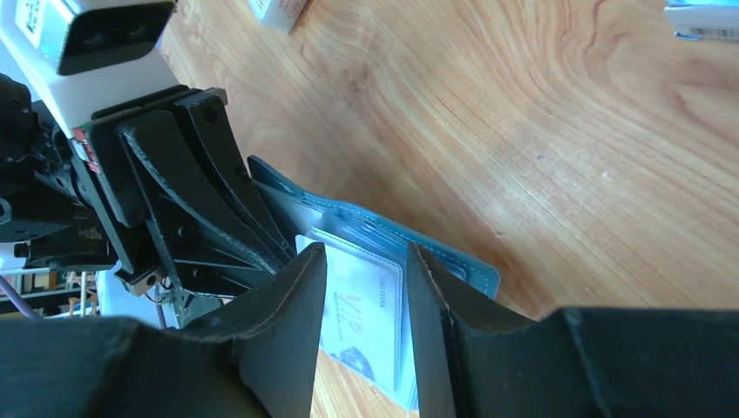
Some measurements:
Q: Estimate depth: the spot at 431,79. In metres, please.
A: Approximately 0.197 m
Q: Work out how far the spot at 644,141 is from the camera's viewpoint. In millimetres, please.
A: Approximately 131 mm
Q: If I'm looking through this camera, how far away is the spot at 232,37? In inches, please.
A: Approximately 14.5 in
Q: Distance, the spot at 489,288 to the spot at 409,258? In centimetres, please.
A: Approximately 4.1 cm
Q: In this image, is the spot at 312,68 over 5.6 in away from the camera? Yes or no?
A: Yes
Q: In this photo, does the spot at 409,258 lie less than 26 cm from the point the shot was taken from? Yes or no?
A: Yes
